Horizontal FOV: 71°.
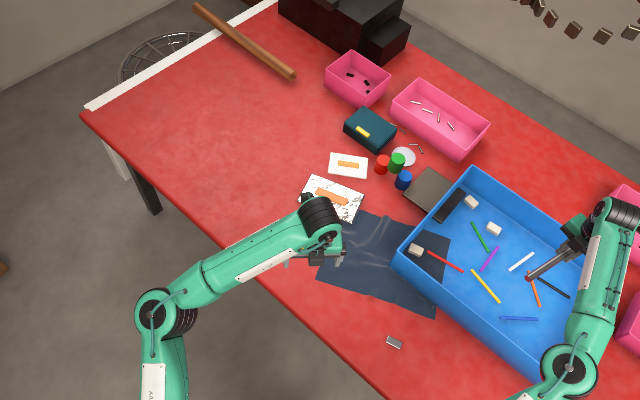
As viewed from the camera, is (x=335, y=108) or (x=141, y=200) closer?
(x=335, y=108)

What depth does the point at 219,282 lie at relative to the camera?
2.848 ft

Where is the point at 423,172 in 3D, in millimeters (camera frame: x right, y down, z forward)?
(396, -105, 1707)

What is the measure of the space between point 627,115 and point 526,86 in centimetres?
65.6

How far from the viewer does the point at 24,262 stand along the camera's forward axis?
2.211 meters

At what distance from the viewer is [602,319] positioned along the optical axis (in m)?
0.899

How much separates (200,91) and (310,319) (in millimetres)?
1051

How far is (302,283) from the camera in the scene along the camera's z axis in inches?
57.52

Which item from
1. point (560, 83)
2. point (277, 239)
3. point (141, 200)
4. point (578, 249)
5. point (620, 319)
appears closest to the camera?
point (277, 239)

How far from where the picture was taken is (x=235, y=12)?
10.946 ft

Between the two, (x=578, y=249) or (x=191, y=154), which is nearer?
(x=578, y=249)

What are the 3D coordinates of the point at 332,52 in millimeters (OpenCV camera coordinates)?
(57, -678, 2049)

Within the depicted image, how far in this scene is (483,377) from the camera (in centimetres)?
135.8

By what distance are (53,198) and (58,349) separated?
827 mm

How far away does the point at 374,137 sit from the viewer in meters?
1.732

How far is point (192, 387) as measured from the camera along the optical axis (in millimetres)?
1988

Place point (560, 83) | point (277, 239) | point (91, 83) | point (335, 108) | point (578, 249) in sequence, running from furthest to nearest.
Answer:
point (560, 83) → point (91, 83) → point (335, 108) → point (578, 249) → point (277, 239)

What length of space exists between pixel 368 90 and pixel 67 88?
2.021 metres

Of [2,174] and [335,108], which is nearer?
[335,108]

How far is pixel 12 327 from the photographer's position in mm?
2049

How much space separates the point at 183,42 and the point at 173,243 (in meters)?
1.393

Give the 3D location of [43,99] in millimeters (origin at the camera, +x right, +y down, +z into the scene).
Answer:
(-1704, -619, 2748)

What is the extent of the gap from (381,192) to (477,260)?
41.6 centimetres
